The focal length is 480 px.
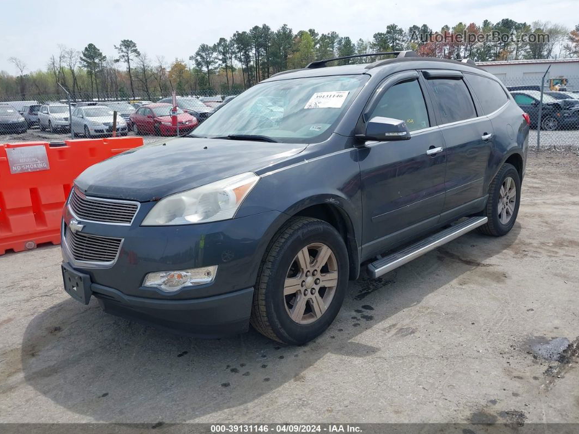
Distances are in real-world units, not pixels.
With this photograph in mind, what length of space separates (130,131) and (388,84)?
781 inches

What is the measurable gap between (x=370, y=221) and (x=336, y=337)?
34.3 inches

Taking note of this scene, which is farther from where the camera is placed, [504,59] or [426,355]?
[504,59]

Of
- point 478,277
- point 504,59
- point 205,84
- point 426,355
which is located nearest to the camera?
point 426,355

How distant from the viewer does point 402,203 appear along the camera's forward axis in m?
3.78

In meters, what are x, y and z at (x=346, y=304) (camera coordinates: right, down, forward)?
(0.45, 0.69, 3.84)

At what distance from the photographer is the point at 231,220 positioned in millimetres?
2707

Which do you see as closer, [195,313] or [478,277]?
[195,313]

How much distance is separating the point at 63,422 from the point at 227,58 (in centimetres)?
7470

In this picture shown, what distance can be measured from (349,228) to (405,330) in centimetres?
81

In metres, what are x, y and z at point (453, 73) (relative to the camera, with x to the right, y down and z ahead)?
(1.59, -1.39, 4.69)

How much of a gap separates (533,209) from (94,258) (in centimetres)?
600

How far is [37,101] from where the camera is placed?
85.7 ft

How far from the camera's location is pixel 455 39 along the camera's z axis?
222 ft

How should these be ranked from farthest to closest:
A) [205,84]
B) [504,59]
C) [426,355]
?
[504,59] > [205,84] > [426,355]

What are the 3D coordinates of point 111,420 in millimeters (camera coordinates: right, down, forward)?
(-928, 1057, 2515)

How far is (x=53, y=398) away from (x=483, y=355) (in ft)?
8.44

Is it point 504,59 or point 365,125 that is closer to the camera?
point 365,125

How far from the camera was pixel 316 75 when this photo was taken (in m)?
4.16

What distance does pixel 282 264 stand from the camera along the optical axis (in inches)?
113

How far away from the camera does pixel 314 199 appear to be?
10.1 ft

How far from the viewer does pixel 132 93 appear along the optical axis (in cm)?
5520

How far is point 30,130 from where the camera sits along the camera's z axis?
27378 mm
